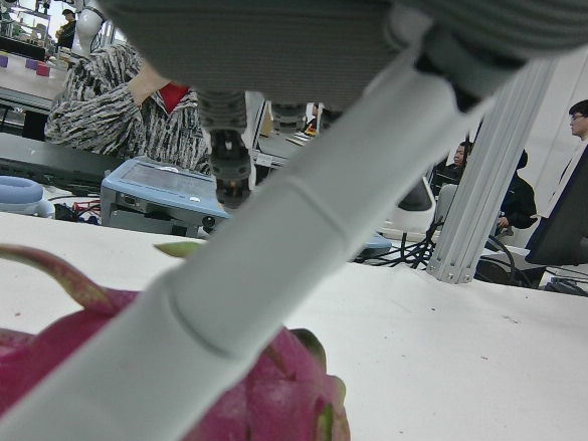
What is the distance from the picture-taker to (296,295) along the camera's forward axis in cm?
6.8

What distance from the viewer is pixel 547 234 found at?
884 millimetres

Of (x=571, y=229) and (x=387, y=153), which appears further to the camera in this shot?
(x=571, y=229)

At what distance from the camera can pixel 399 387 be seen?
34.8cm

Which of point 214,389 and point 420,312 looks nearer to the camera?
point 214,389

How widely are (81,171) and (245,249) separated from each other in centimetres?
90.0

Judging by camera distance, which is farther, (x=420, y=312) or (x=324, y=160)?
(x=420, y=312)

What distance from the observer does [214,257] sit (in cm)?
6.7

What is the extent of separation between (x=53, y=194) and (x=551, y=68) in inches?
30.69

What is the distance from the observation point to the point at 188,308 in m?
0.07

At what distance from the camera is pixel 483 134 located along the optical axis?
61.6 cm

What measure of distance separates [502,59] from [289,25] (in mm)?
34

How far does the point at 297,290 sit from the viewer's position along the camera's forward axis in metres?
0.07

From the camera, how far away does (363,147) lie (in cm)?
6.9

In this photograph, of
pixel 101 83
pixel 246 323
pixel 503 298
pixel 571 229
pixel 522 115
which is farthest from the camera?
pixel 101 83

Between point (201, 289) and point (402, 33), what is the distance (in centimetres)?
5.1

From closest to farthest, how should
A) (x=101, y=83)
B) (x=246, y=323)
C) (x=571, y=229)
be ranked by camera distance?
(x=246, y=323)
(x=571, y=229)
(x=101, y=83)

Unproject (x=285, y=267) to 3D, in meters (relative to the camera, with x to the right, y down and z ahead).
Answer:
(-0.001, 0.007, 0.066)

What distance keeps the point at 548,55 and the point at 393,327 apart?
0.41m

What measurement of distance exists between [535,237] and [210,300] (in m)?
0.96

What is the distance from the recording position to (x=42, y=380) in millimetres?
149

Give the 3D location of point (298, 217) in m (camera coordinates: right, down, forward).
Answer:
(0.001, 0.000, 0.067)

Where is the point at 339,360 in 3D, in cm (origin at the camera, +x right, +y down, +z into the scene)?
(3.5, 10.9, 36.2)
